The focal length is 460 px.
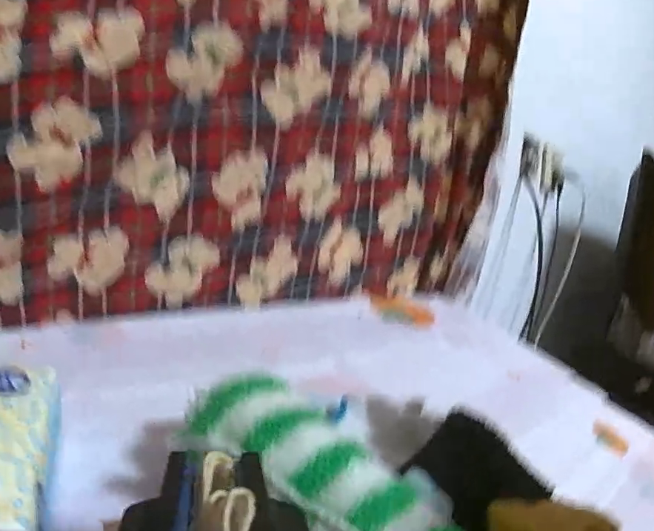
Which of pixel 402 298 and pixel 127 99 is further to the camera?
pixel 402 298

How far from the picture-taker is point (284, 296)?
1.775ft

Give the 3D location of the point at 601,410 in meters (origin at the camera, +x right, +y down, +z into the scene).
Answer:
(0.329, 0.142, 0.438)

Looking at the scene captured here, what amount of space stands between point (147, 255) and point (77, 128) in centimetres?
14.4

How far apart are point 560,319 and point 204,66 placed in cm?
95.2

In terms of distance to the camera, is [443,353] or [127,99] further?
[443,353]

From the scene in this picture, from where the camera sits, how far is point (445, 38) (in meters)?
0.56

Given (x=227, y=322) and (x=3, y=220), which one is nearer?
(x=3, y=220)

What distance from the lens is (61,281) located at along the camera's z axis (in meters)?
0.37

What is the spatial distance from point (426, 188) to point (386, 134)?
0.11m

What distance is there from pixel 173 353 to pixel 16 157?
0.715 ft

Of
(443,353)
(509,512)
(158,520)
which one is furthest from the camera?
(443,353)

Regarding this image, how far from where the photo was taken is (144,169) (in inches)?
14.89

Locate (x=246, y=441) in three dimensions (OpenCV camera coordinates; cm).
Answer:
(-3.3, 7.6, 18.3)

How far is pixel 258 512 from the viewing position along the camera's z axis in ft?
0.28

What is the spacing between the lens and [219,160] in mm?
423

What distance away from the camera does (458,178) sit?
64.2cm

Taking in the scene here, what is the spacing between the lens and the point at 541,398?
434mm

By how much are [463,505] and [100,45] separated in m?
0.41

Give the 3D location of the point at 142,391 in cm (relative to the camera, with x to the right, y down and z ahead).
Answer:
(-13.4, 9.1, 30.2)

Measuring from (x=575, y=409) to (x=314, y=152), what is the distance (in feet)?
1.29

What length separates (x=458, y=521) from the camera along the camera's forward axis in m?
0.20

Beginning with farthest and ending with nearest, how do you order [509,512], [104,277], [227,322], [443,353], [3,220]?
[443,353], [227,322], [104,277], [3,220], [509,512]
